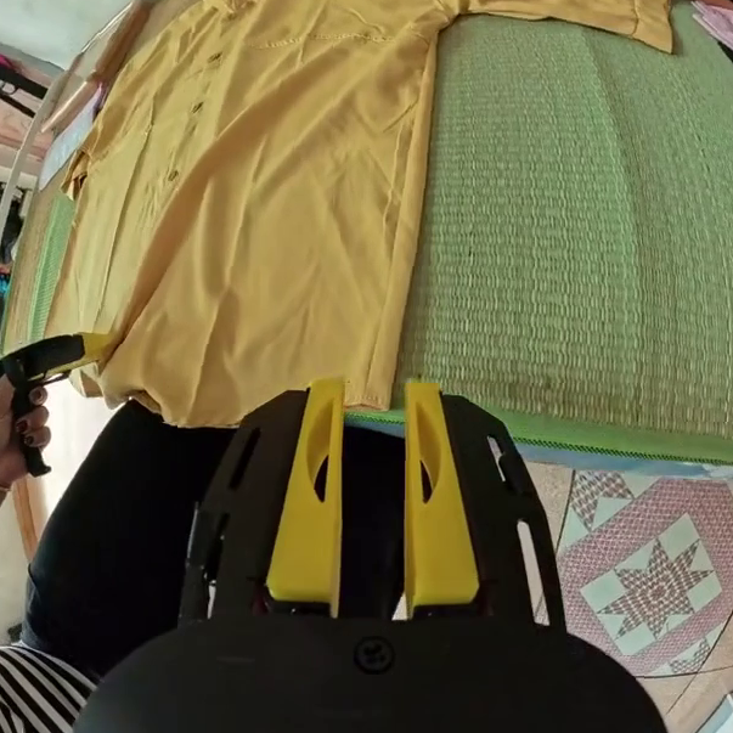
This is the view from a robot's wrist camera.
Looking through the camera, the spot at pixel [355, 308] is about 25.9 cm away.
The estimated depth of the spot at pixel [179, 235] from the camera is 34.9 cm.
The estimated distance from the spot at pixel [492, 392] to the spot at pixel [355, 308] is 11.9 cm.
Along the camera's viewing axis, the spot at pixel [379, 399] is 23.6 cm out.
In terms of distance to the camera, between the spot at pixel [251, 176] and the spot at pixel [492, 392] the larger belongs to the spot at pixel [251, 176].
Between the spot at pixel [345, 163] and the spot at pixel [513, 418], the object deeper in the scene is the spot at pixel [345, 163].
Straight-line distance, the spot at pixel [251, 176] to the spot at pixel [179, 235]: 11.2 cm.
